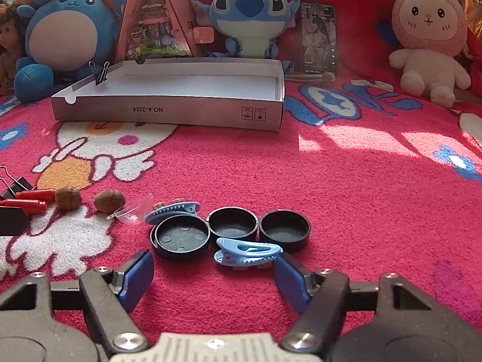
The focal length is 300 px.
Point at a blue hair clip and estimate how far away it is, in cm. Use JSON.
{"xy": [239, 254], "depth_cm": 16.5}
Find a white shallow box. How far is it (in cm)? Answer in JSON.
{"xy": [247, 86], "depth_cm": 44.7}
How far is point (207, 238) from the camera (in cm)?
17.4
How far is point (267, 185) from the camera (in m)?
0.241
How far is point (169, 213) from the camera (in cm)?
18.9
